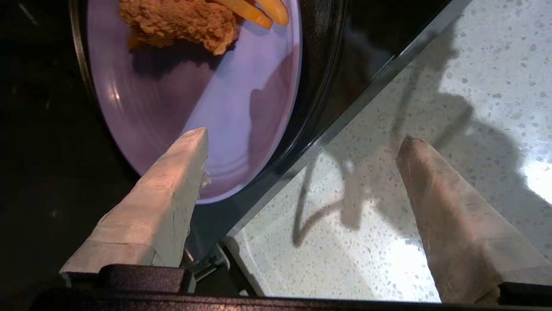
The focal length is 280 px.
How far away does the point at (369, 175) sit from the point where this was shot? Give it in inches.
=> The depth is 8.2 in.
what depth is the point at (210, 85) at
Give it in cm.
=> Roughly 19.1 cm.
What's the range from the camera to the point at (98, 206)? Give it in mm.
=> About 269 mm from the camera.
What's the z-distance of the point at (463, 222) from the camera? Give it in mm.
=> 81 mm, roughly.
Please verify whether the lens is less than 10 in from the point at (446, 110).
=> yes
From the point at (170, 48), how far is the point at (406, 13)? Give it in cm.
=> About 15.8 cm apart.
